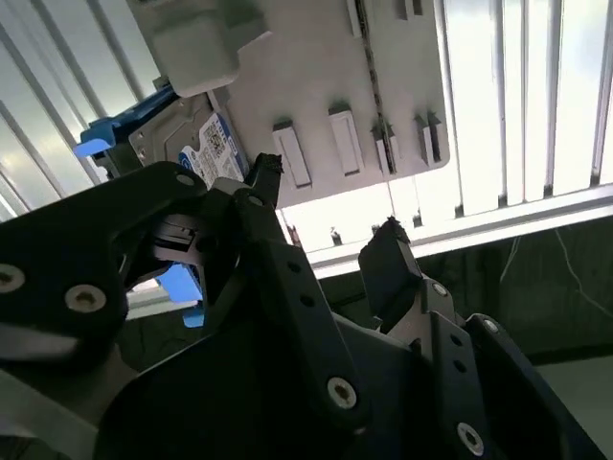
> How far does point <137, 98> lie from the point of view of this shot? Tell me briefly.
About 31.4 centimetres.
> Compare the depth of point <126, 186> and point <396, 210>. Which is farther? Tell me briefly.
I'd go with point <396, 210>.
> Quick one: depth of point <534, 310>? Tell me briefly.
About 153.1 centimetres from the camera.
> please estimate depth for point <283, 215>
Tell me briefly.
Roughly 36.9 centimetres from the viewpoint.
